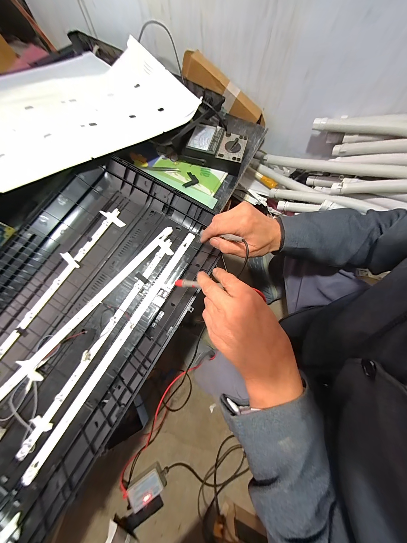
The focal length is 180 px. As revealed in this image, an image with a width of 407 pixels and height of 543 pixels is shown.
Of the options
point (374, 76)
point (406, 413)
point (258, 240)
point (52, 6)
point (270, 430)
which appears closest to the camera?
point (406, 413)

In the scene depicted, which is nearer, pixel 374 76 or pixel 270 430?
pixel 270 430

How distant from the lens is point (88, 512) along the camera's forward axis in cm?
52.1

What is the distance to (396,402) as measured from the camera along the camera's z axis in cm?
14.2

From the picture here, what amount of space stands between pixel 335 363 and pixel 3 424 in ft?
1.981

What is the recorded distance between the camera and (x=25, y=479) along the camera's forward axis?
322 mm

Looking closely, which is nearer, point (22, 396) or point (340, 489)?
point (340, 489)

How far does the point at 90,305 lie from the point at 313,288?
1.698 ft

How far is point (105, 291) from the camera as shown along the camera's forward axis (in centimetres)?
40.3

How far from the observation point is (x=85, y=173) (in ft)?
1.469

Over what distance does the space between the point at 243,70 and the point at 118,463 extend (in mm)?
1314

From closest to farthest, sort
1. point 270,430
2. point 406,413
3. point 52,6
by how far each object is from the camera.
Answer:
point 406,413 < point 270,430 < point 52,6

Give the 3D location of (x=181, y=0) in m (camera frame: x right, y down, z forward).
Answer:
(-0.061, -0.733, 0.489)

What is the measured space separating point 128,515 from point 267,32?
143.3cm

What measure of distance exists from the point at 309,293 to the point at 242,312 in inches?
13.41

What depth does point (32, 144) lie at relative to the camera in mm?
436

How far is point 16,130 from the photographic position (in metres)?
0.454

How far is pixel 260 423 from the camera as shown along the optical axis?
190 mm

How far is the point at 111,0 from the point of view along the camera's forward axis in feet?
1.845

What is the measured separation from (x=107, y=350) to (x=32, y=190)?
0.466 m

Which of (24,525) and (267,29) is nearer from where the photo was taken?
(24,525)

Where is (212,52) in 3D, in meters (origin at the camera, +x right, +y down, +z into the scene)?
(0.030, -0.695, 0.574)

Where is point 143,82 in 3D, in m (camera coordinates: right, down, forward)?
(-0.189, -0.602, 0.574)
